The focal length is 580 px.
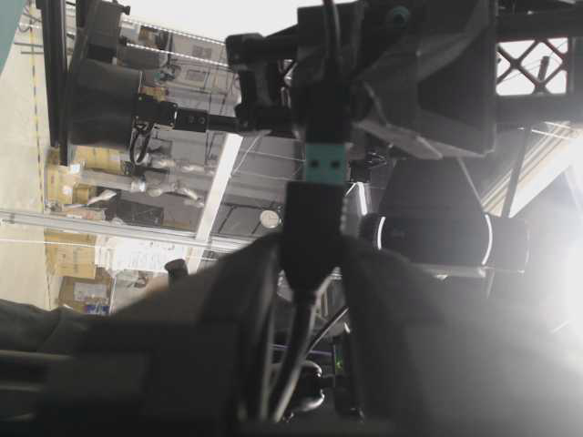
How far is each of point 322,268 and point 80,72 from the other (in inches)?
24.80

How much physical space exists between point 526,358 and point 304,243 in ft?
0.28

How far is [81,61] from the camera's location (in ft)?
2.33

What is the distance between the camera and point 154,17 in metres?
1.55

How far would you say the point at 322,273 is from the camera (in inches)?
6.14

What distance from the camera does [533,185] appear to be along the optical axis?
2.01 meters

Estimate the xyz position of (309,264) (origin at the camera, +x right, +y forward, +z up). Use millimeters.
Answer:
(7, 156, -13)

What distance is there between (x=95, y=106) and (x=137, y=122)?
5.4cm

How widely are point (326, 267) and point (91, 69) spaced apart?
2.079 feet

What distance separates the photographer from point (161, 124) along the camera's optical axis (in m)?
0.72

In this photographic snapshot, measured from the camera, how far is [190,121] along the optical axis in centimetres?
70.2

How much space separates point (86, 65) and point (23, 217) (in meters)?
2.02

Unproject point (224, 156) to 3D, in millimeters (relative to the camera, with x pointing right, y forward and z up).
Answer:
(-191, 1910, 197)

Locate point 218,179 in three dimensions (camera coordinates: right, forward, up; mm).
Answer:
(-226, 2031, 126)

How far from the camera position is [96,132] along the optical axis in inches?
28.20

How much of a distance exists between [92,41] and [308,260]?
0.69 metres

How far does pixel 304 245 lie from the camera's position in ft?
0.51

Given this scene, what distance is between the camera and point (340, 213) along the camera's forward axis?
15.7 cm
